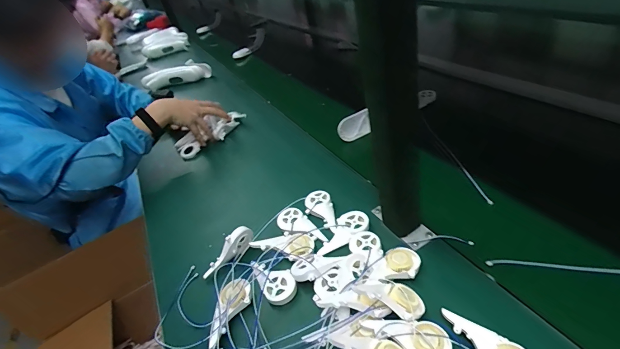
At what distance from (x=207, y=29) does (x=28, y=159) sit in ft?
4.924

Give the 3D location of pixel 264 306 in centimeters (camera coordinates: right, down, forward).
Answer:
(-6.1, 17.7, 44.1)

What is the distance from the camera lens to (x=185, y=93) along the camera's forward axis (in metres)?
1.249

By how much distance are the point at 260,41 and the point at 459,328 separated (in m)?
1.413

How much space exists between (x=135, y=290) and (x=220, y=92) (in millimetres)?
694

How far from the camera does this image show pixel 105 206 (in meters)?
0.926

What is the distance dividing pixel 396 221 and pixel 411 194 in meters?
0.053

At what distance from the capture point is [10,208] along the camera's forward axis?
0.940 metres

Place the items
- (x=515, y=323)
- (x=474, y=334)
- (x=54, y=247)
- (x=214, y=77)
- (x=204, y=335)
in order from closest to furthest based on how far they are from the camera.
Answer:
(x=474, y=334) < (x=515, y=323) < (x=204, y=335) < (x=54, y=247) < (x=214, y=77)

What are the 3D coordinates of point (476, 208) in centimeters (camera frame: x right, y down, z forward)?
(30.1, 6.1, 59.6)

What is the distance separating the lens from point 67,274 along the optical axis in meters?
0.795

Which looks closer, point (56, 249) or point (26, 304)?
point (26, 304)

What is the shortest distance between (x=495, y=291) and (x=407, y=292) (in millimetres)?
118

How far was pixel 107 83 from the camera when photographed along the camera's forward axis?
39.78 inches

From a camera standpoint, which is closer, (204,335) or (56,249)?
(204,335)

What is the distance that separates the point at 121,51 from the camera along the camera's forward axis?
7.431 feet

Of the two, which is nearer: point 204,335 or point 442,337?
point 442,337

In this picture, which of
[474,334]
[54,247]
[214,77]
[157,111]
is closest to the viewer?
[474,334]

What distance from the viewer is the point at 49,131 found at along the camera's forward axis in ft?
2.382

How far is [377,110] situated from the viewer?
367 millimetres

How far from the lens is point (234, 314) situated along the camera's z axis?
0.436 metres

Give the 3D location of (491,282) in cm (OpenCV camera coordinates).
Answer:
(23.0, 13.7, 41.7)

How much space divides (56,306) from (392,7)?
3.293 ft
